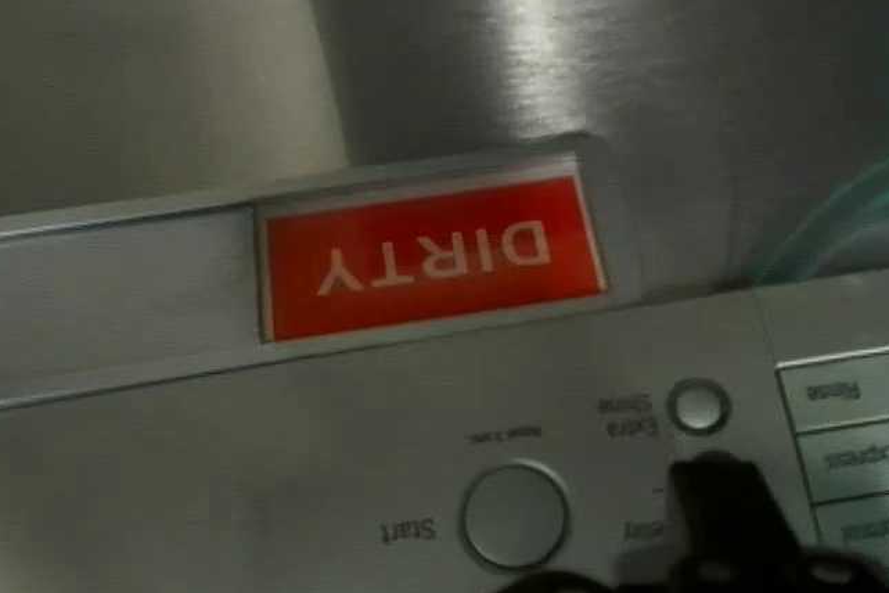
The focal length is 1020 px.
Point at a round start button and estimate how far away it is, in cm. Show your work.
Position in the image: (515, 516)
Edge pixels: (460, 518), (568, 518)
Apparent size = 568 − 460 = 108 px
Physical size ≈ 2.2 cm
Distance from the camera = focal length × physical size / apparent size = 1020 × 2.2 / 108 = 20.8 cm
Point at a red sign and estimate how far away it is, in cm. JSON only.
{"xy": [434, 259], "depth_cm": 23.6}
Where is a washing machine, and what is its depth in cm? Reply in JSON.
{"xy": [118, 74], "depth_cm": 27.0}
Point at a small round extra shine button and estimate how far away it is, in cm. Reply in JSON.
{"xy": [701, 408], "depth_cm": 21.1}
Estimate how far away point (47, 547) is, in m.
0.20
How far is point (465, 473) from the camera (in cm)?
20.7
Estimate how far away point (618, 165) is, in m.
0.25
